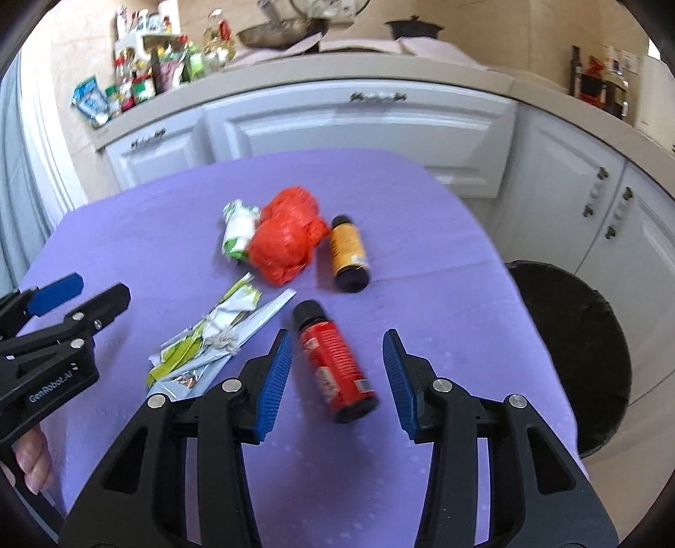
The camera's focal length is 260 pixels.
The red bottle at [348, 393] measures 1.9 centimeters across.
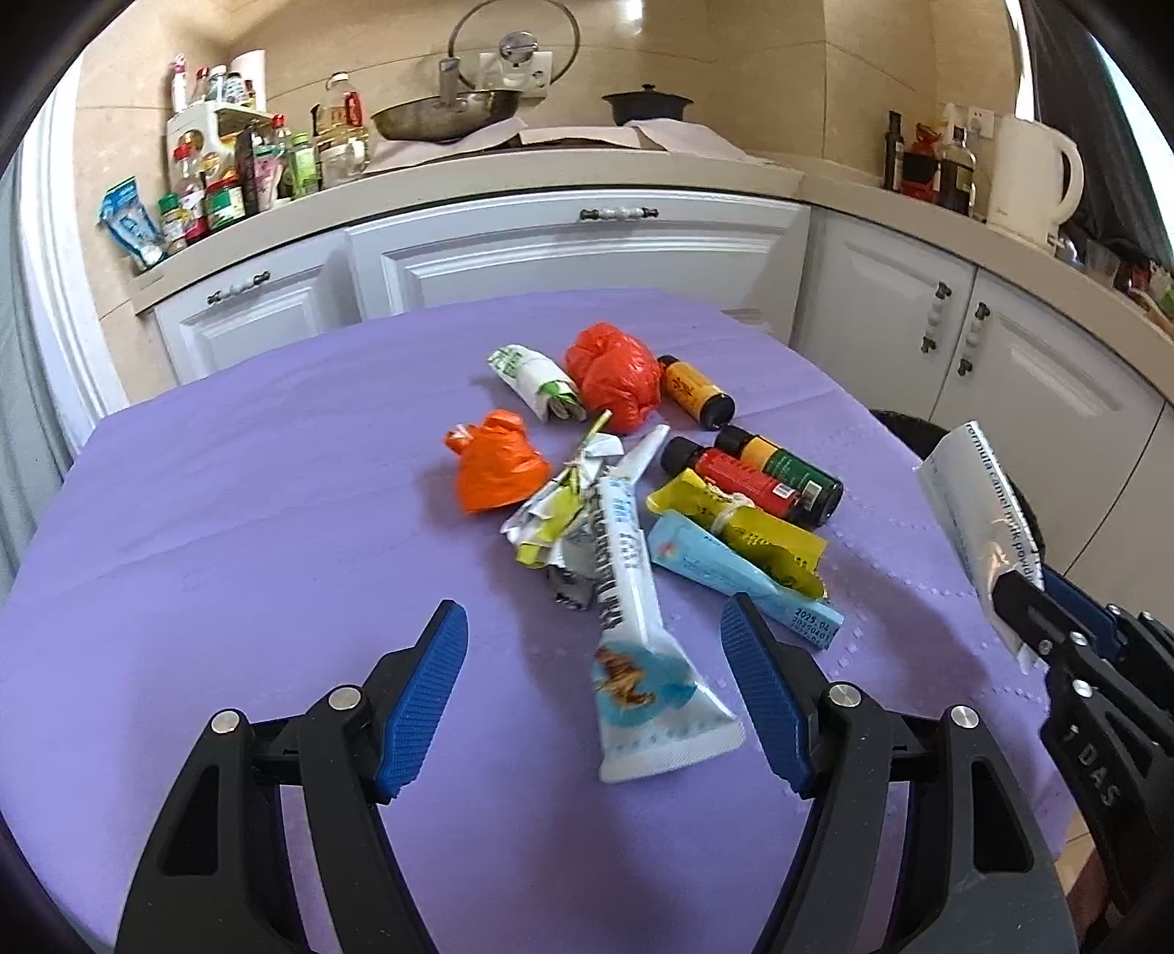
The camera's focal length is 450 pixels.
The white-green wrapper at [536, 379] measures 2.8 centimeters across.
